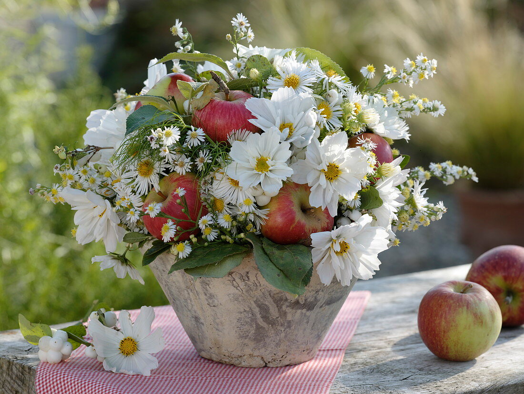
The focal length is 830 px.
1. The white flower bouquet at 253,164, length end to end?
approximately 0.358 m
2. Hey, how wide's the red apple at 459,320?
approximately 0.074 m
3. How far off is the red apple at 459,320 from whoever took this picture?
approximately 0.756 m
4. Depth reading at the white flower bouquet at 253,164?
approximately 0.654 m
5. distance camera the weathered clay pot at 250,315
approximately 0.722 m
